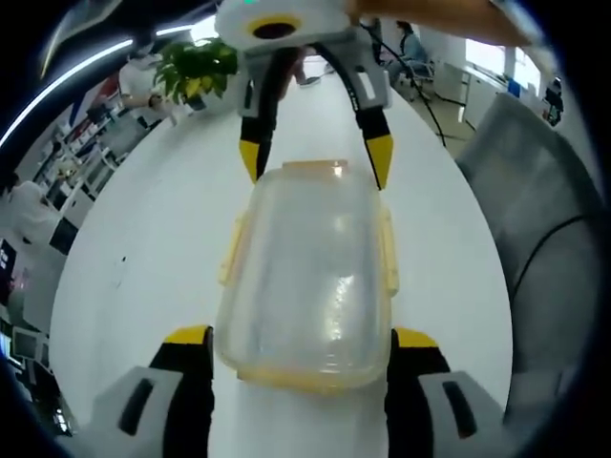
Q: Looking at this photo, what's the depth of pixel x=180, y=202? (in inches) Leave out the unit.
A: 12
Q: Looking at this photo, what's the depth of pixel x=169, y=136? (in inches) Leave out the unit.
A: 22
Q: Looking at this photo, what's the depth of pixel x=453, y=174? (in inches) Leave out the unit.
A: 9
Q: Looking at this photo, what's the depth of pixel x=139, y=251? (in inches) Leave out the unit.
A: 10
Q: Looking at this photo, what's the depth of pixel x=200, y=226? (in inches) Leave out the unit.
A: 10
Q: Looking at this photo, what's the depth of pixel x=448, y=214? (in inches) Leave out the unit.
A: 8
